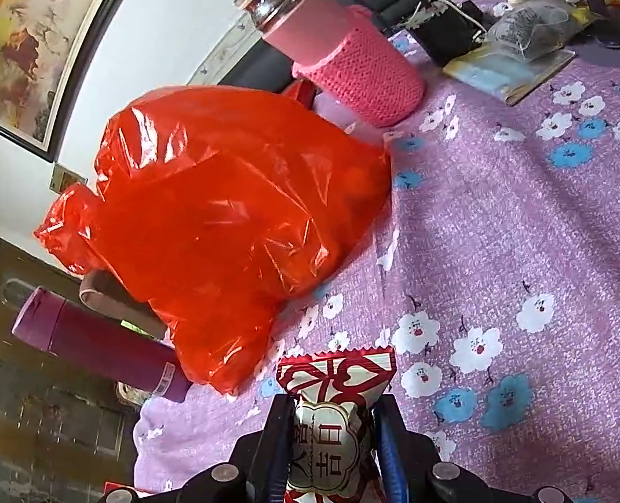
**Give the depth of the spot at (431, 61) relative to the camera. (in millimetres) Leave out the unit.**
328

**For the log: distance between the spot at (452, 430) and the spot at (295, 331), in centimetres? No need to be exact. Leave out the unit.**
15

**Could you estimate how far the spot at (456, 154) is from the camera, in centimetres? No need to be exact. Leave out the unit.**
23

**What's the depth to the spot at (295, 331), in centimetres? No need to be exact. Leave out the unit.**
27

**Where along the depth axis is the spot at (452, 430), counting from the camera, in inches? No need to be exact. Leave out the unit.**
6

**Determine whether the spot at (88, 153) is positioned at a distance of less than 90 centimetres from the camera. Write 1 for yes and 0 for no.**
0

